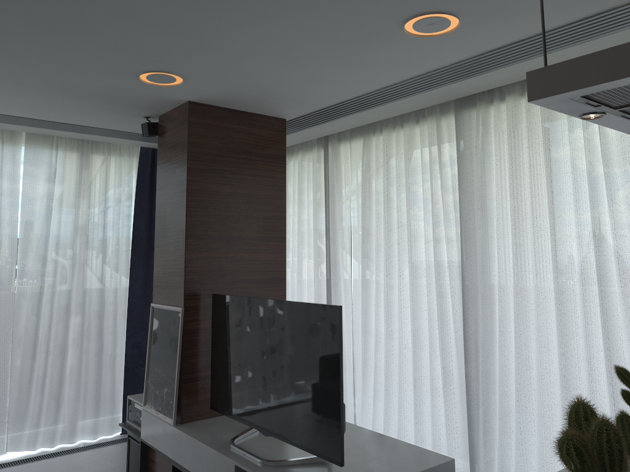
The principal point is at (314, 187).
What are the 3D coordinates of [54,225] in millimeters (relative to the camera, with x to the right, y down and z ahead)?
(-2200, 324, 4588)

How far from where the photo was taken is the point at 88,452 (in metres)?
4.30

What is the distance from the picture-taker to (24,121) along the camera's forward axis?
411 cm

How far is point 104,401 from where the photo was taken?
15.4 feet

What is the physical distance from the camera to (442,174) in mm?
3760

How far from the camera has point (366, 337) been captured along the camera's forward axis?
4.21 metres

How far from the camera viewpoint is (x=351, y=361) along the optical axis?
436cm

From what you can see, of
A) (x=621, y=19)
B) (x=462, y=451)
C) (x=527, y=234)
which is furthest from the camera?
(x=462, y=451)

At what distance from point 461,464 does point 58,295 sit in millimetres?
3391

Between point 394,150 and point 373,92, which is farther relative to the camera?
point 394,150

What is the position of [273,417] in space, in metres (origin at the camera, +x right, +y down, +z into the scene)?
(-0.22, 1.20, 2.84)

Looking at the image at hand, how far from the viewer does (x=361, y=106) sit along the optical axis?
375 cm

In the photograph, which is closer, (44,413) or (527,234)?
(527,234)

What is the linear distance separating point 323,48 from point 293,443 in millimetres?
1968

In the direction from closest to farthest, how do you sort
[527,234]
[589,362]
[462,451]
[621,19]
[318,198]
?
[621,19]
[589,362]
[527,234]
[462,451]
[318,198]

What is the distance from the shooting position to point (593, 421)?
1364 mm

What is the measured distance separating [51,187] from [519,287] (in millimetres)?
3701

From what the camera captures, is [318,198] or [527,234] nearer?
[527,234]

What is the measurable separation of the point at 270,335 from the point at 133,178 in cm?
273

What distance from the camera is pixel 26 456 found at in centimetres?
422

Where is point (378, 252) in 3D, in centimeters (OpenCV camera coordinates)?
(49, 50, 422)

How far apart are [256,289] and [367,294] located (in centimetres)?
95

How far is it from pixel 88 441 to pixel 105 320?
0.99 m
